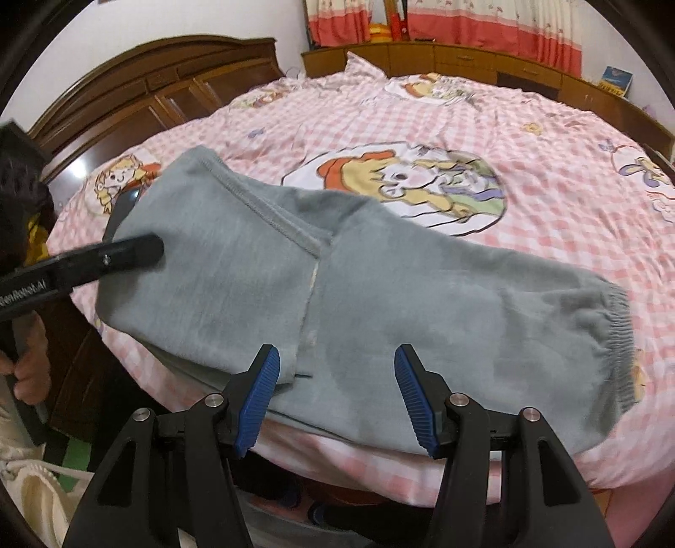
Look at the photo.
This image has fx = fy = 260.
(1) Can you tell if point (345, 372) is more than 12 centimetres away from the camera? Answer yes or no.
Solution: yes
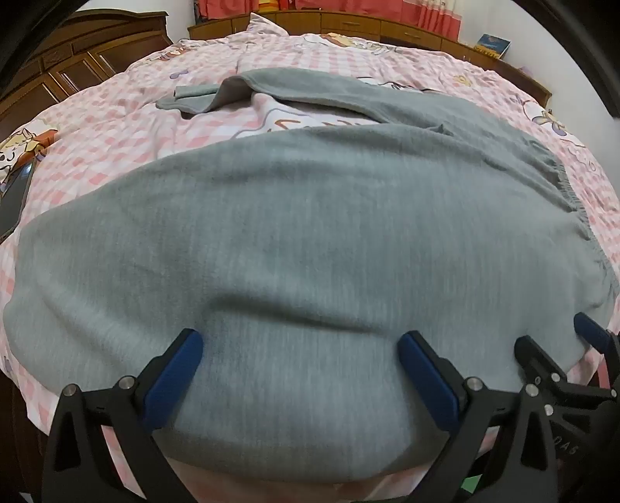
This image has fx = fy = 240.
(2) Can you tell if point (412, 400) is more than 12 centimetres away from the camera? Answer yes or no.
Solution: no
